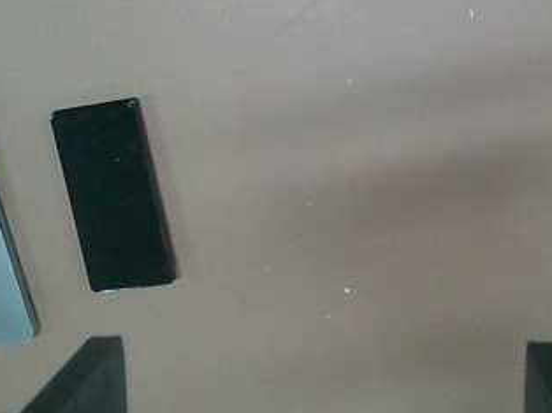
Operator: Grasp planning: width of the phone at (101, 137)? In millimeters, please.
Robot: 75
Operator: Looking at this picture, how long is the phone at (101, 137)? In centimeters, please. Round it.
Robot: 16
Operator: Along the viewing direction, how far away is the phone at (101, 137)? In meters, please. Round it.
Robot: 0.55
